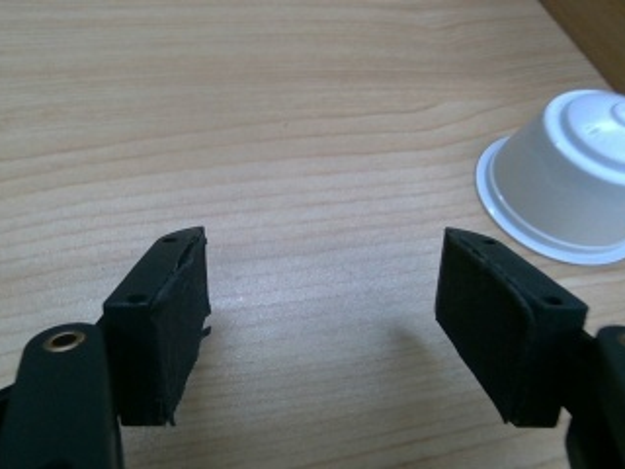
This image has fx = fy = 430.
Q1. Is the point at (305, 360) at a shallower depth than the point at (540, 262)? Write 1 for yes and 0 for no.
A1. 1

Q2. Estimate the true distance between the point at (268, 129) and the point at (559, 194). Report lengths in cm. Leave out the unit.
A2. 9.2

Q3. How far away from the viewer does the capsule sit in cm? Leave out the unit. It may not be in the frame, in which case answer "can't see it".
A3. 11.7

